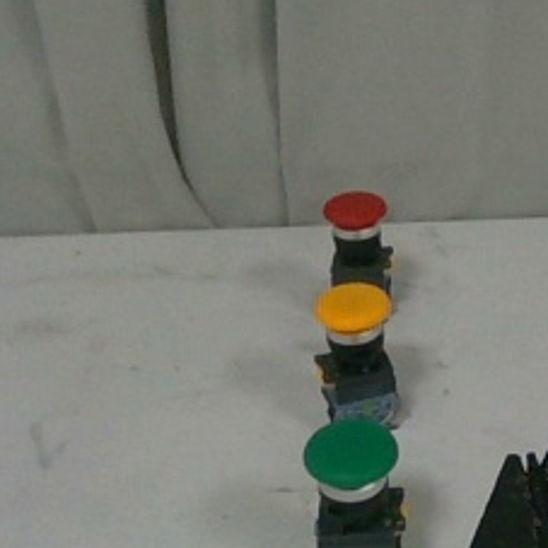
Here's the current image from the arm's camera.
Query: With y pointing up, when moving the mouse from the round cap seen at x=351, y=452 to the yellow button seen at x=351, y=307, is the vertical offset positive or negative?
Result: positive
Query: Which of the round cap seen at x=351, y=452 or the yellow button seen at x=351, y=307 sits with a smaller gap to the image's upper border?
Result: the yellow button
